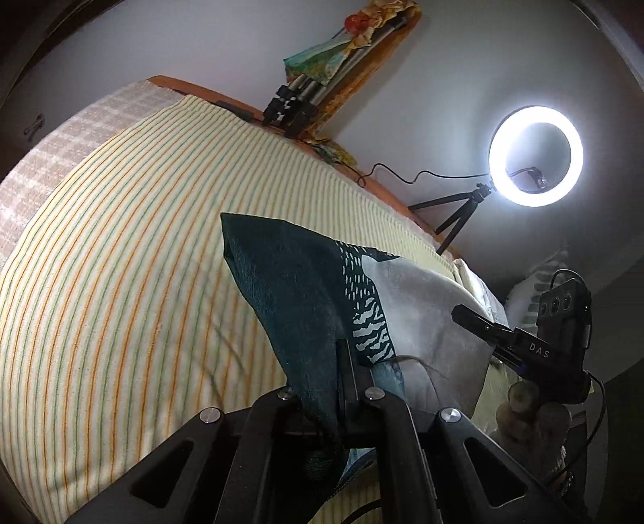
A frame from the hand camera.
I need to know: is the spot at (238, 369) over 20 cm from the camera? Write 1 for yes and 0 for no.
0
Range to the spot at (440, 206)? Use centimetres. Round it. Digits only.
55
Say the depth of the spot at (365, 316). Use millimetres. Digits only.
163
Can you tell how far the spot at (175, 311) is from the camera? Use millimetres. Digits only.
148
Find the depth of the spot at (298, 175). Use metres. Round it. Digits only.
0.33
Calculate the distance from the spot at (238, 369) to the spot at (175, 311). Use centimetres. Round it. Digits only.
6
